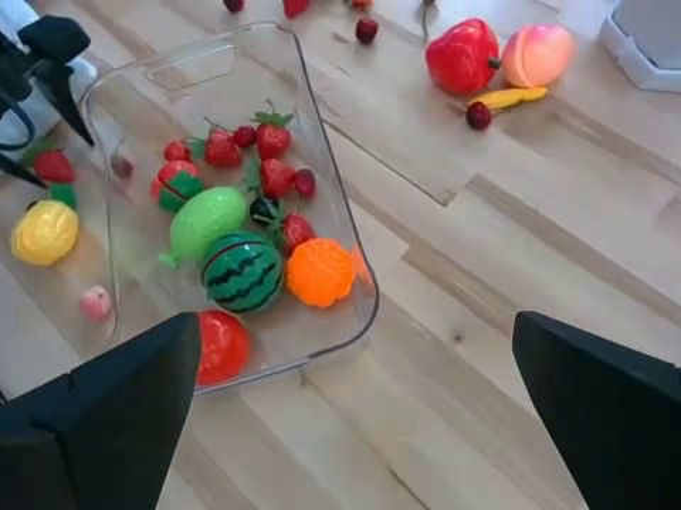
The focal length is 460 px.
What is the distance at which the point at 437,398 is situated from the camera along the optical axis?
0.336 metres

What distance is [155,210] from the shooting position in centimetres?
42.2

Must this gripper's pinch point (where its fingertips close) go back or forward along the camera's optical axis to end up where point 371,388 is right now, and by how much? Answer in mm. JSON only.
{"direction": "forward", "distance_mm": 235}

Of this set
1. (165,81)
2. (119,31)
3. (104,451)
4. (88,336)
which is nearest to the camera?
(104,451)

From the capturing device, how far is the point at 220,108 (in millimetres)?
454

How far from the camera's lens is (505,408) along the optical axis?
32.9cm

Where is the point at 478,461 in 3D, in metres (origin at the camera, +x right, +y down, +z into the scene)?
(0.094, 0.141, 0.319)

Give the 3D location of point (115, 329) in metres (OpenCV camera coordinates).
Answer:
(-0.190, 0.063, 0.385)

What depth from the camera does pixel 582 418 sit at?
0.284 ft

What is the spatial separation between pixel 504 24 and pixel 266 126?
25.4 centimetres

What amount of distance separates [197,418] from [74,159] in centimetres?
29.2

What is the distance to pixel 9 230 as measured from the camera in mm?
434

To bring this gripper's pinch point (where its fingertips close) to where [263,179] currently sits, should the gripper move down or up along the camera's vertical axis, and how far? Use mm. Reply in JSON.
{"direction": "up", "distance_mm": 82}

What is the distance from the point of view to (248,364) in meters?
0.361

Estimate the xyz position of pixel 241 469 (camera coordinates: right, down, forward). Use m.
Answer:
(-0.072, 0.157, 0.335)

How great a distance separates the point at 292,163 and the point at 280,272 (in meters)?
0.126

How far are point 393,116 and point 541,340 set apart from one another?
1.174ft

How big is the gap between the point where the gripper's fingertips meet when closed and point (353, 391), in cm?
25.0

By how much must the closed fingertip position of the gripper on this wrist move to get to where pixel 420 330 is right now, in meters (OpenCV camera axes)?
(0.053, 0.040, 0.245)

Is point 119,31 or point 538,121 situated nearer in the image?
point 538,121

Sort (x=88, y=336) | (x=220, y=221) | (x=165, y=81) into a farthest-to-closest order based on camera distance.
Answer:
1. (x=165, y=81)
2. (x=88, y=336)
3. (x=220, y=221)

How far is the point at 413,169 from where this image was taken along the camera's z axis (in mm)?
404

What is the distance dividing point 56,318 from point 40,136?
199 mm

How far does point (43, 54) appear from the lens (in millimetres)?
377

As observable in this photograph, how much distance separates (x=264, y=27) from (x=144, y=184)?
0.695 feet

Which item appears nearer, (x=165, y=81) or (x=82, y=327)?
(x=82, y=327)

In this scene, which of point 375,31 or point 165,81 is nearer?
point 375,31
